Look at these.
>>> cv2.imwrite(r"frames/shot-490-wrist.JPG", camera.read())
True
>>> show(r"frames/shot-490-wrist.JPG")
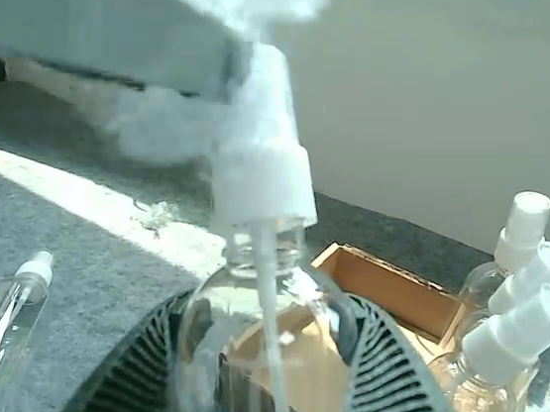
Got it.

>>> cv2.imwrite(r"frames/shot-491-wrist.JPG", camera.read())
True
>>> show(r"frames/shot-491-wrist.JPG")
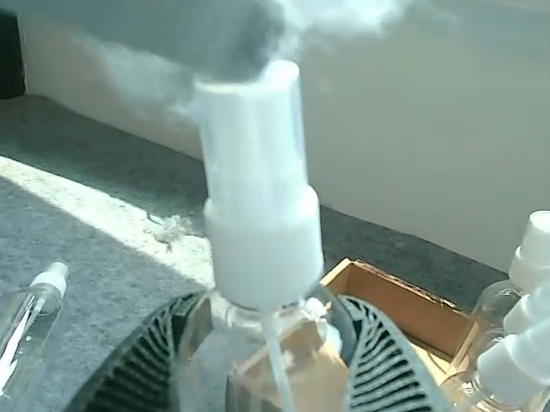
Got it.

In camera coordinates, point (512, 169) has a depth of 0.416 meters.
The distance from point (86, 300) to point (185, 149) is 0.306 meters.
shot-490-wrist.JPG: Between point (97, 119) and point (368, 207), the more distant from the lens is point (97, 119).
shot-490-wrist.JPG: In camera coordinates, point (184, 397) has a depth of 0.097 meters.
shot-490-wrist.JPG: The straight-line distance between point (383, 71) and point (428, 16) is 0.062 meters.
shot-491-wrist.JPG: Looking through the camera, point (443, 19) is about 0.394 meters away.
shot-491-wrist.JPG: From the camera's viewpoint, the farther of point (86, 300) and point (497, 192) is point (497, 192).
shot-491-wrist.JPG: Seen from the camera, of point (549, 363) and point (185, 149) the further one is point (185, 149).
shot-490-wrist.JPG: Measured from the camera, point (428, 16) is 0.395 meters away.
